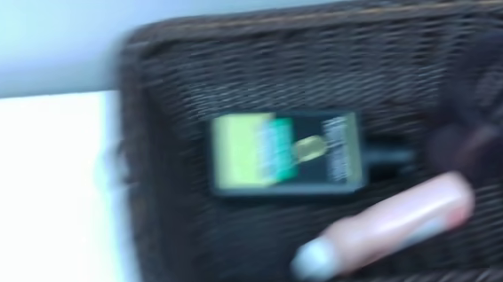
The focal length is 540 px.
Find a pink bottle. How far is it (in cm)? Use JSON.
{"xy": [436, 206], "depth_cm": 36.3}
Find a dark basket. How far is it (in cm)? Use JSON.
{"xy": [375, 58], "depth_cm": 39.6}
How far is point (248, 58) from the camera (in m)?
0.39
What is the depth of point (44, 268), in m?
0.39
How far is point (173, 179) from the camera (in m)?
0.39
